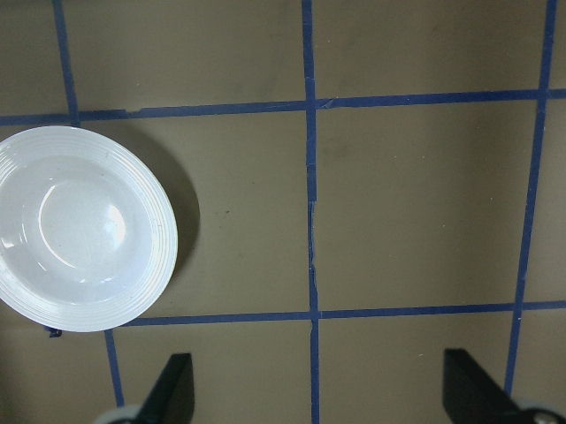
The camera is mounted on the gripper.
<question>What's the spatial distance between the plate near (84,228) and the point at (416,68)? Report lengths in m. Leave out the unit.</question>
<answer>0.387</answer>
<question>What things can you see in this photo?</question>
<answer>There is a round white plate, with dark gripper fingers at the bottom edge.</answer>
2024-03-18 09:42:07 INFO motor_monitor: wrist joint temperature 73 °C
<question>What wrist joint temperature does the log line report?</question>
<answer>73 °C</answer>
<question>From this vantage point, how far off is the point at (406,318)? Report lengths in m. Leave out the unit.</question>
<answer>0.483</answer>
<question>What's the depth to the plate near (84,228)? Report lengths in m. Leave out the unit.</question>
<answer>0.447</answer>
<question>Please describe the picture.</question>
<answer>A shiny white dish sits at the left on brown tiles divided by blue lines, and two dark gripper fingers show at the bottom.</answer>
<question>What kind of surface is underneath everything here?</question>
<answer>It is a flat brownish tiled surface with dark blue lines between the tiles.</answer>
